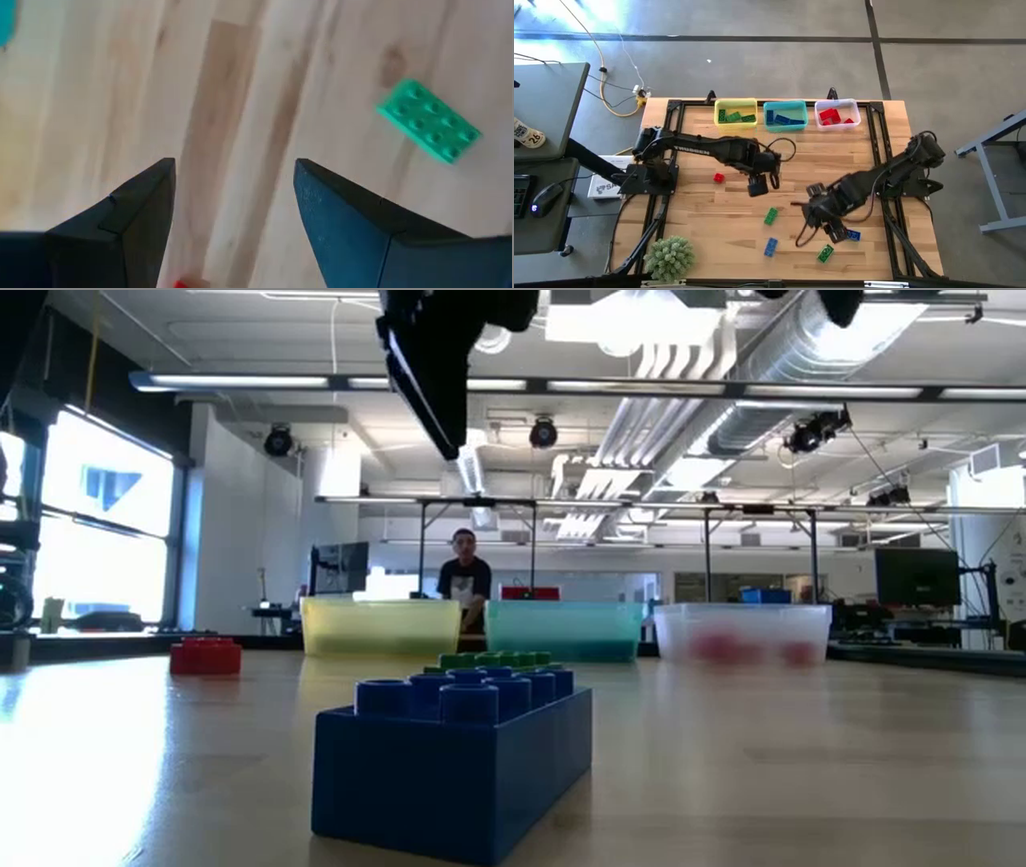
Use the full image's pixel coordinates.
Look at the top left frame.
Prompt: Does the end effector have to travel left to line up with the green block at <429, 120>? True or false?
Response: False.

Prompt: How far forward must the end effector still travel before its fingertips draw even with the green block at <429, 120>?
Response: 11 cm.

